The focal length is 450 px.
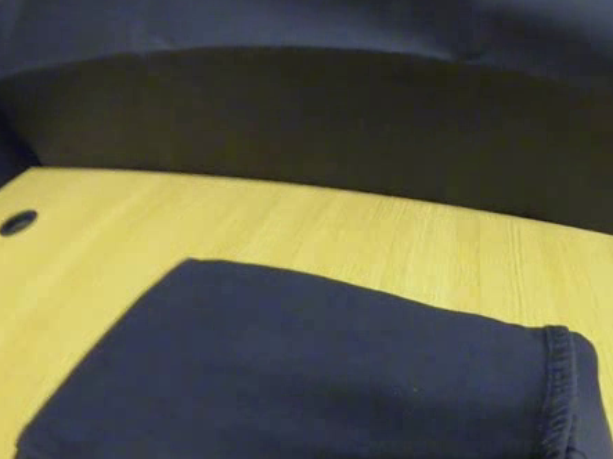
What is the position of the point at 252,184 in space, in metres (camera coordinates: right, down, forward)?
(-0.064, -0.058, 0.505)

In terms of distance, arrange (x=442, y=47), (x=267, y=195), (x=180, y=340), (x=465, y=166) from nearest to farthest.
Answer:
(x=180, y=340) < (x=442, y=47) < (x=465, y=166) < (x=267, y=195)

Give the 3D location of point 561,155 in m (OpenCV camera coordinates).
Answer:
(0.228, -0.088, 0.360)

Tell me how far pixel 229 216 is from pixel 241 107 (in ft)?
0.41

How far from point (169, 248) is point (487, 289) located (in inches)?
11.54

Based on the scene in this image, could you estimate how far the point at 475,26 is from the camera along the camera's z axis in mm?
320

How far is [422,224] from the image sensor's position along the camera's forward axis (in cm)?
42.3

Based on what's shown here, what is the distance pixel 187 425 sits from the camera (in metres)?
0.21

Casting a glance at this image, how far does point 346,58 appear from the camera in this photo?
0.37 metres

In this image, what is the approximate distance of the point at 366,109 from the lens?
15.77 inches

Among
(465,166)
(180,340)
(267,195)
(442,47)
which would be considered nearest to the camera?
(180,340)

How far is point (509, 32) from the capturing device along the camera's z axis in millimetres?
311

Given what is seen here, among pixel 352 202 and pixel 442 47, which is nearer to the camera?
pixel 442 47

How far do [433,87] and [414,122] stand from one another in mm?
43

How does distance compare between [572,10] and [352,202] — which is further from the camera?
[352,202]

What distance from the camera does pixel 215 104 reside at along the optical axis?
44.8cm

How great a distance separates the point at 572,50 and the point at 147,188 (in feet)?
1.56

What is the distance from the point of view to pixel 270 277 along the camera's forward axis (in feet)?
1.06

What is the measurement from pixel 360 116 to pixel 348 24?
103 millimetres

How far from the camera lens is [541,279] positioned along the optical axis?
34.1cm

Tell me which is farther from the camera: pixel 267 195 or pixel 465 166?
pixel 267 195

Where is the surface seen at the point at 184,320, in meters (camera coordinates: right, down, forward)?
(-0.087, 0.064, 0.294)

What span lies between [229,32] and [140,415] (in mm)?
366
